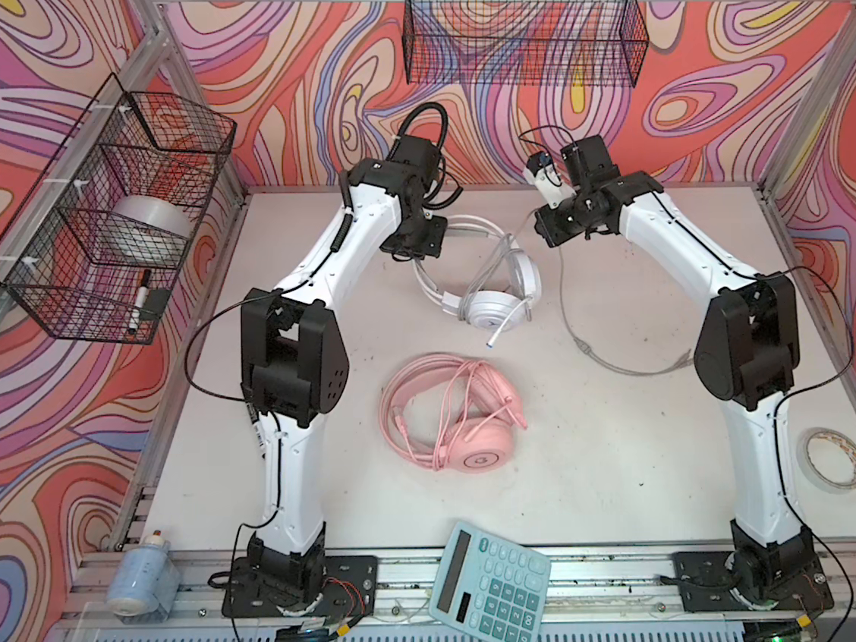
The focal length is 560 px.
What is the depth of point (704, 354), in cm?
61.5
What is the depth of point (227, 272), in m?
1.091
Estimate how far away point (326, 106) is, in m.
1.126
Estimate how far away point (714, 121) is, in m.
1.172
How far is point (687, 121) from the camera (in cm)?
117.2
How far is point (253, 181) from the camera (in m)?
1.267
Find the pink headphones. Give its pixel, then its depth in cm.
(491, 413), 77.6 cm
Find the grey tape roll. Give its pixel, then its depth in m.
(147, 228), 0.712 m
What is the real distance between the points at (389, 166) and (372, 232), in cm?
10.1
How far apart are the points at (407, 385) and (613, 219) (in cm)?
41.9
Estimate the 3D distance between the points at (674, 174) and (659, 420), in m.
0.608
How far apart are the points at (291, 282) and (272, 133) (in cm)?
70.7
